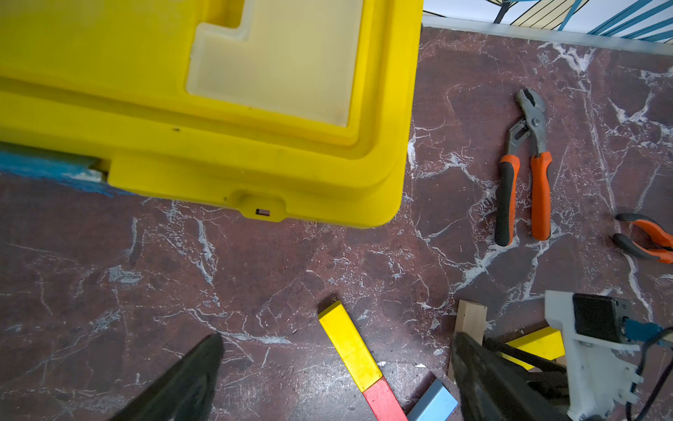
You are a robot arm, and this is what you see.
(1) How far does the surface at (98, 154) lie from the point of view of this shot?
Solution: 10 centimetres or so.
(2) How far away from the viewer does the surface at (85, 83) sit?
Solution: Looks like 9 centimetres.
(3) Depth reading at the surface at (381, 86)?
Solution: The depth is 11 centimetres.
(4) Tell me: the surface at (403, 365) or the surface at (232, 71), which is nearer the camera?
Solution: That would be the surface at (232, 71).
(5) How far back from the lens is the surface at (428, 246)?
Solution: The depth is 30 centimetres.
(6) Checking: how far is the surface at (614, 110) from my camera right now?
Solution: Looks like 35 centimetres.
